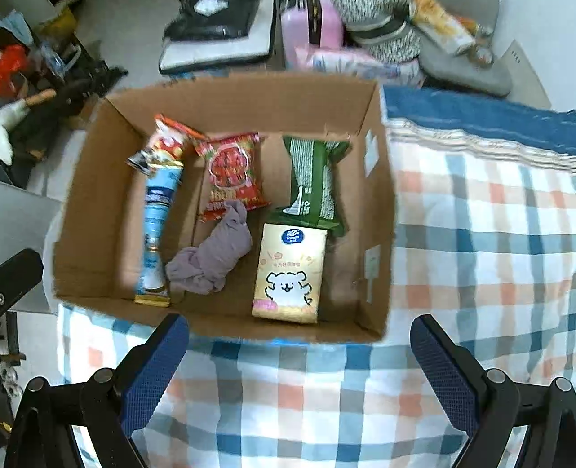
The red snack bag at 231,174 has a depth from the camera of 0.317 m.
The camera sees the blue tube pack at 159,221 at a depth of 0.293 m.
Measured from the camera, the crumpled purple cloth at 215,257 is 0.283 m away.
The estimated distance from the checked cloth at 503,225 to the red snack bag at 231,174 is 0.369 m.
The distance from the camera to the checked cloth at 503,225 is 0.299 m.
The distance from the camera to the orange snack bag at 166,140 comes out to 0.300 m.
